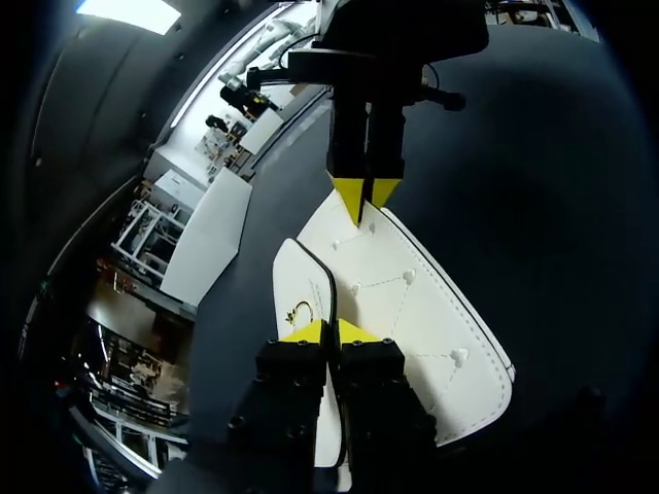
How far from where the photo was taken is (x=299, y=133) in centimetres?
73.8

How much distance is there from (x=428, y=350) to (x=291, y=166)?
566 millimetres

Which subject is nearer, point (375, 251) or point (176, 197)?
point (375, 251)

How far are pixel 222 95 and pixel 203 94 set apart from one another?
150.6cm

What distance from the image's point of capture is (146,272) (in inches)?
86.56

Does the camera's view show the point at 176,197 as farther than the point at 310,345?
Yes

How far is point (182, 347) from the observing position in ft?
10.193

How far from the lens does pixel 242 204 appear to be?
67.2cm

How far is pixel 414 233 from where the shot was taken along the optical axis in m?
0.187

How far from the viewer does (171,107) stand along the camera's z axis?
348.1 centimetres

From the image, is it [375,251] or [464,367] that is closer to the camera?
[464,367]

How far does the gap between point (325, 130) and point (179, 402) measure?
15.132 feet

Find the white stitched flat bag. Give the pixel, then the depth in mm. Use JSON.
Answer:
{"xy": [413, 309], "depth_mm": 99}

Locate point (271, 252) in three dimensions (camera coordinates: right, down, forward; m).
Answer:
(-0.102, 0.013, 0.378)

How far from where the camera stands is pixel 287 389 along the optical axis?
64 millimetres

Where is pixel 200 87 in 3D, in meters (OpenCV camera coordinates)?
(-3.225, -3.947, 3.658)

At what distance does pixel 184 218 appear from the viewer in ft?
12.735

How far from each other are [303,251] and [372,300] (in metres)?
0.082
